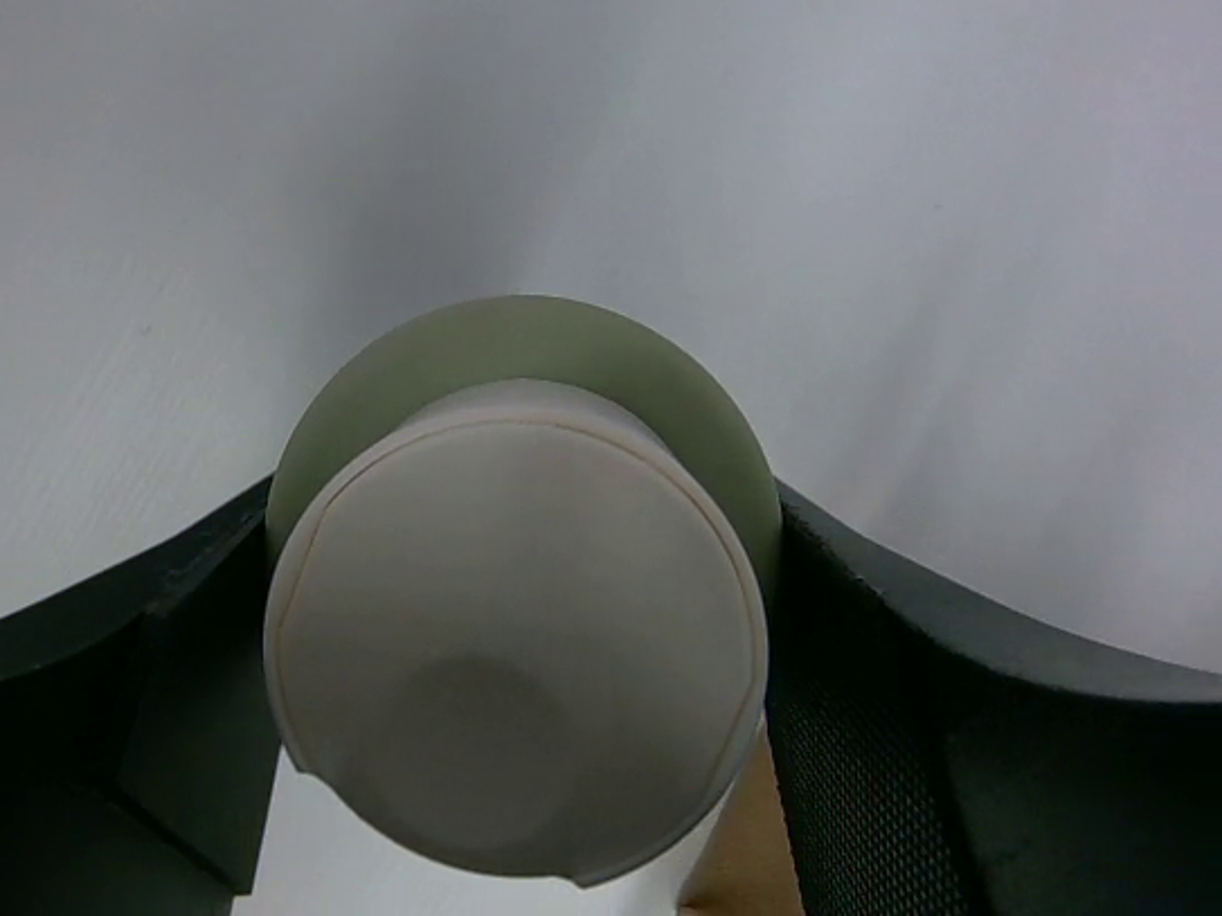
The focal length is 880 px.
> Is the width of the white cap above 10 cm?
no
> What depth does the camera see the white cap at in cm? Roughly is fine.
I'd say 8 cm.
